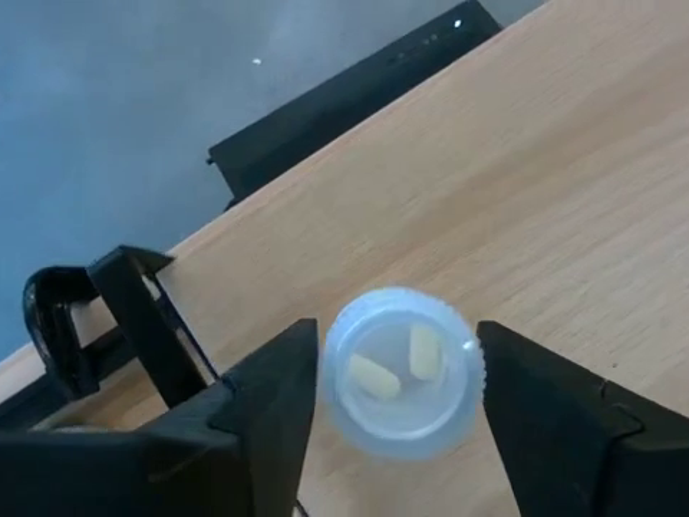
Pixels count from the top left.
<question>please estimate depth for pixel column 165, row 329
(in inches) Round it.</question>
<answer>About 5 in.</answer>
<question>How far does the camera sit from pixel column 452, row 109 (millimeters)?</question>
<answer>Roughly 148 mm.</answer>
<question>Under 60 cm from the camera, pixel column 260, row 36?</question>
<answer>No</answer>
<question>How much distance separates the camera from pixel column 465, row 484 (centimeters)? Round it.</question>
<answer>14 cm from the camera.</answer>
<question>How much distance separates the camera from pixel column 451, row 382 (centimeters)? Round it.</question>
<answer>8 cm.</answer>
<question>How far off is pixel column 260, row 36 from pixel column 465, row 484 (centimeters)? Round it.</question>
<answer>About 121 cm apart.</answer>
